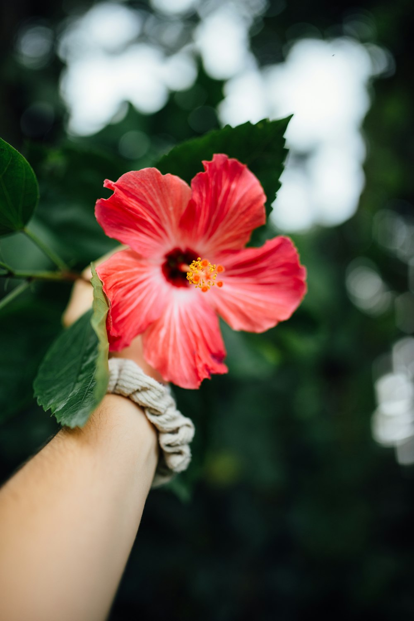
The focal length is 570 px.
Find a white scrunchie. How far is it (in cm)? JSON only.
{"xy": [156, 415], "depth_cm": 32.5}
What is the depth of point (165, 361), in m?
0.33
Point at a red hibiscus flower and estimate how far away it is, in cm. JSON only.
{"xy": [192, 266], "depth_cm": 34.9}
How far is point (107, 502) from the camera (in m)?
0.28
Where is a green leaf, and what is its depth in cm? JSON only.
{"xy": [77, 366], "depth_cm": 31.4}
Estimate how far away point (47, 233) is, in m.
0.48
